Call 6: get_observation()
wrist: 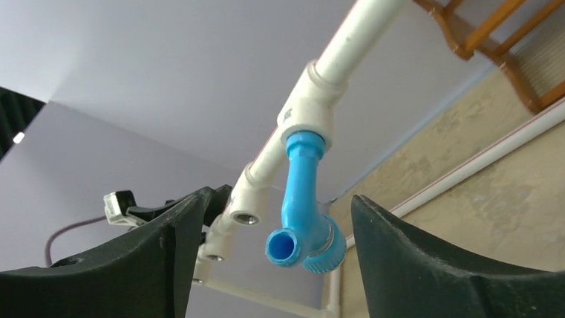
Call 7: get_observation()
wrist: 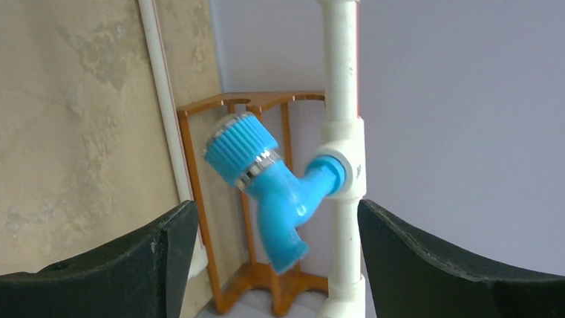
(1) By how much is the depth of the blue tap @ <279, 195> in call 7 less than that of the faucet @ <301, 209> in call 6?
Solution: 29mm.
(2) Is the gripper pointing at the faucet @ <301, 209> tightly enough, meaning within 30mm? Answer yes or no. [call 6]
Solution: No.
